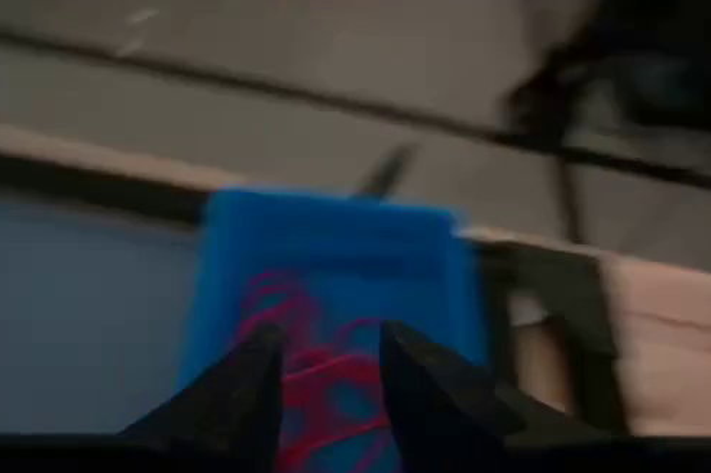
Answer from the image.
Query: How far are the pincers' tips from the blue basket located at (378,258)? No need to be exact.
Result: 14 cm.
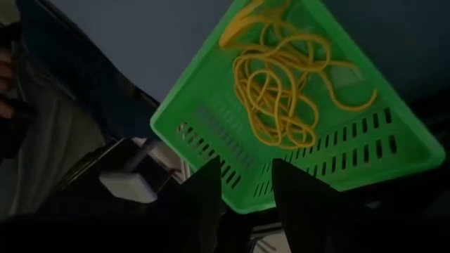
Query: How far are the pincers' tips from the green basket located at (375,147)? No need to be exact.
Result: 8 cm.
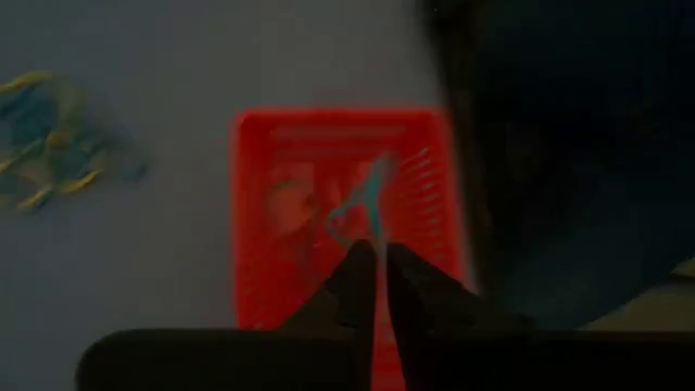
Query: How far are the pincers' tips from the red basket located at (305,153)? No need to be exact.
Result: 13 cm.
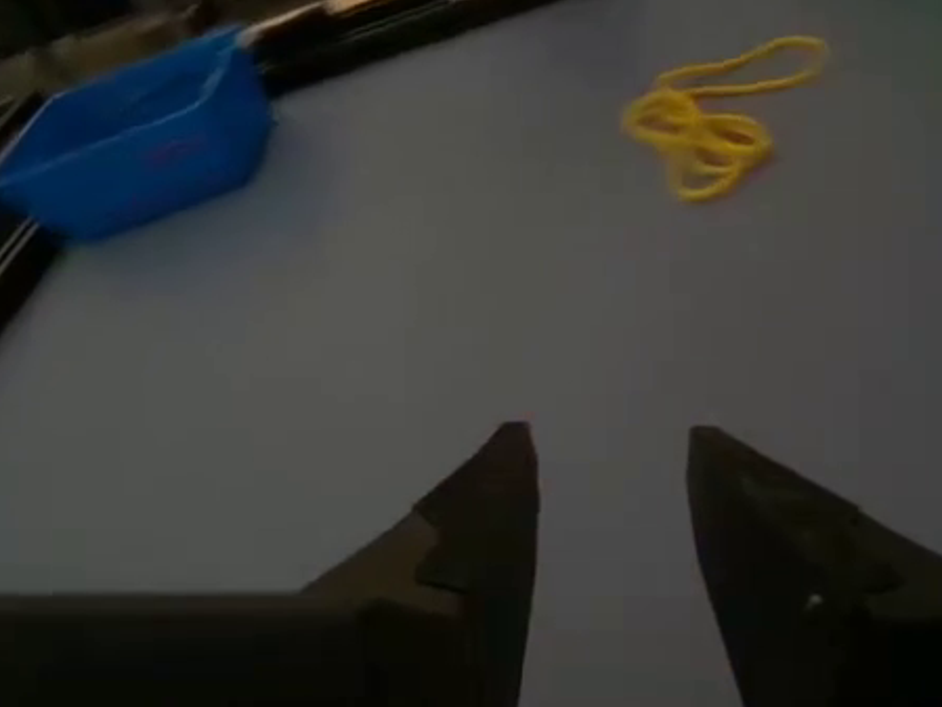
Query: How far are the pincers' tips from the blue basket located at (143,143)? No need to be exact.
Result: 38 cm.
